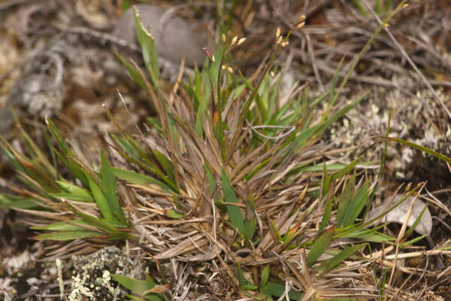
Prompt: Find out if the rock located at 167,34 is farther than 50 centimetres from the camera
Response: no

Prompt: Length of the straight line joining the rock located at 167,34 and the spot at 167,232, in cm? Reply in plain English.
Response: That's roughly 9.7 centimetres.

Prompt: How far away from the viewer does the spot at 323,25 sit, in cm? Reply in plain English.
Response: It's 25.6 centimetres away.

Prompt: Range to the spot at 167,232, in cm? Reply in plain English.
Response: 19.1 centimetres.

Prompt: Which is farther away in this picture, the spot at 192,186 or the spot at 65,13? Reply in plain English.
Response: I think the spot at 65,13.

